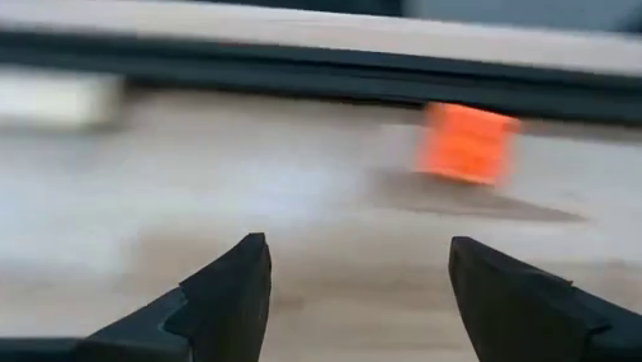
### how far the small orange block at (x=470, y=141) from the tan block at (x=28, y=95)
Around 0.209 metres

### Estimate depth: the small orange block at (x=470, y=141).
Around 0.183 metres

### From where this photo was taken, how far away is pixel (x=130, y=224)?
Around 0.207 metres

### how far between pixel (x=130, y=224) and pixel (x=405, y=64)
Around 0.155 metres

### Can you measure pixel (x=86, y=188) to pixel (x=580, y=109)?
Around 0.243 metres

### From where this photo was taken, how far away is pixel (x=506, y=310)?
Around 0.079 metres

